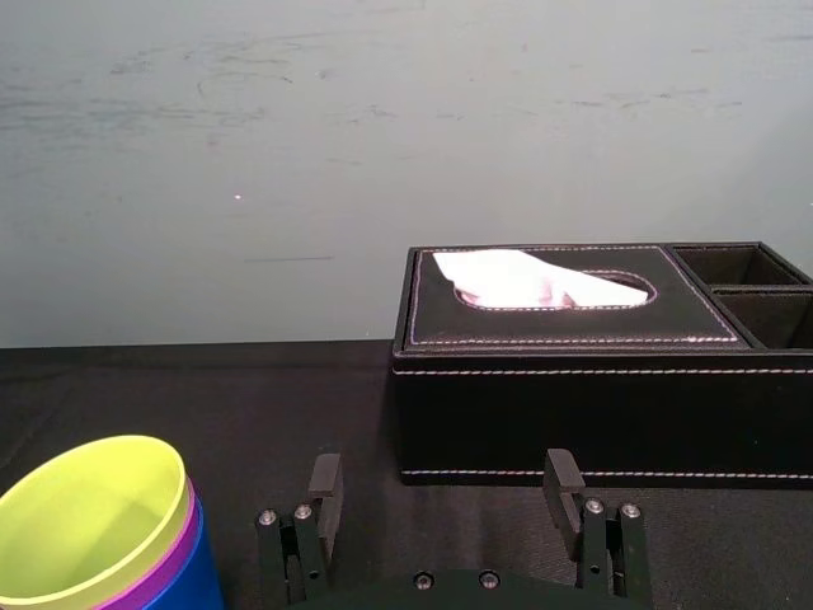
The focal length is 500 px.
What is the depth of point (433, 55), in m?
0.530
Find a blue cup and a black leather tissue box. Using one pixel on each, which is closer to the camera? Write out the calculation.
Blue cup: pixel (193, 587), depth ≈ 17.8 cm
Black leather tissue box: pixel (681, 388), depth ≈ 24.3 cm
Depths: 17.8 < 24.3
Closer to the camera: blue cup
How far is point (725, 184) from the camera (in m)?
0.587
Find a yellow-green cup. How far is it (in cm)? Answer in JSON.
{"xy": [92, 520], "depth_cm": 19.6}
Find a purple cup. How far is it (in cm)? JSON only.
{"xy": [145, 590], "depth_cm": 15.7}
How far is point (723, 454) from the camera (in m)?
0.265
